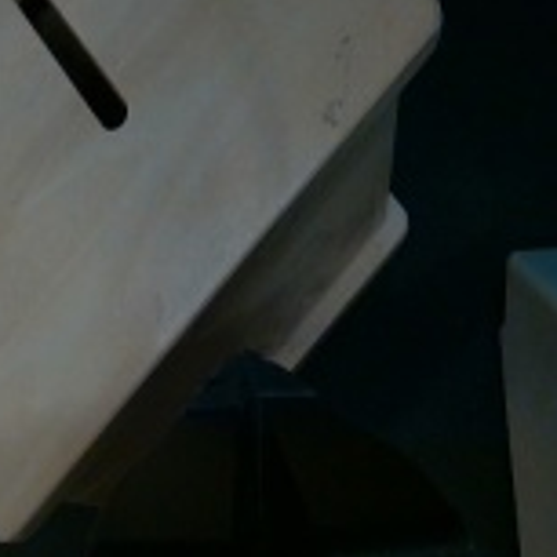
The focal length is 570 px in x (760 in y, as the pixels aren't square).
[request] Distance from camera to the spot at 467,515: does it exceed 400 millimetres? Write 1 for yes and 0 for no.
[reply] 0
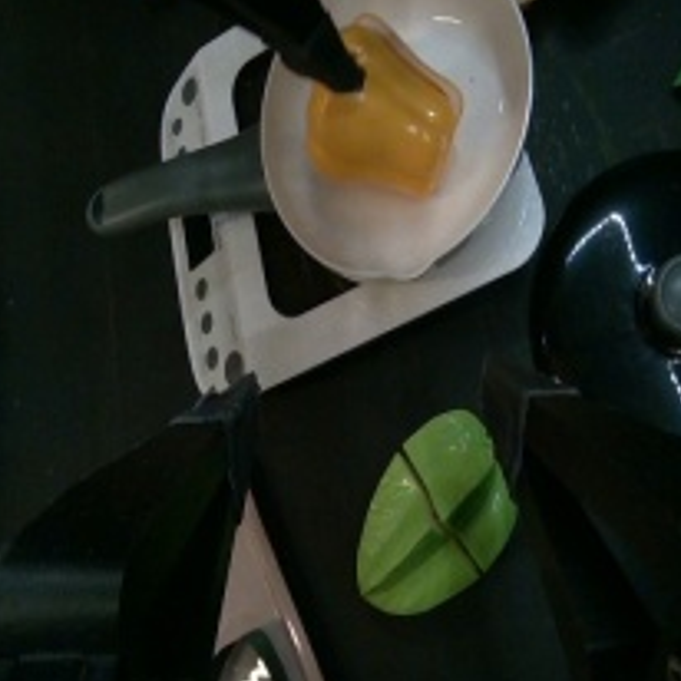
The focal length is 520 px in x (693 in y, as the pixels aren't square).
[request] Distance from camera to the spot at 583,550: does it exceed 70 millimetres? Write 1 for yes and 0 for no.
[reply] 1
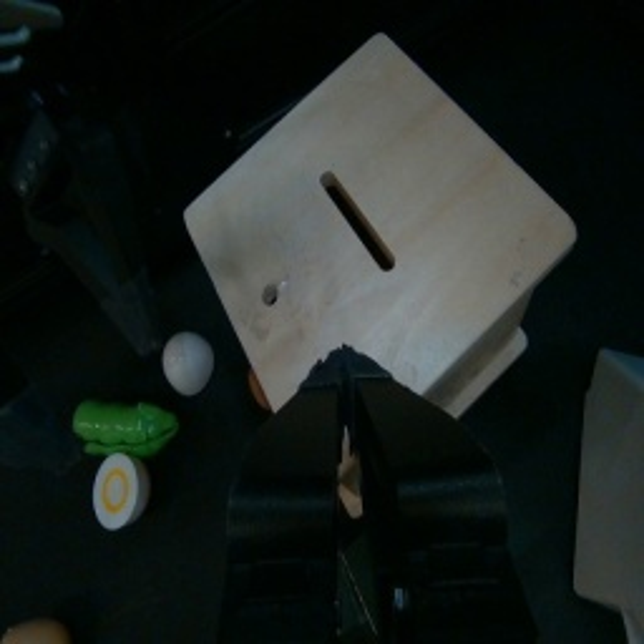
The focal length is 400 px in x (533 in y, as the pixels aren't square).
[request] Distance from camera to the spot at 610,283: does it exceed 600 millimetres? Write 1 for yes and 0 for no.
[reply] 0
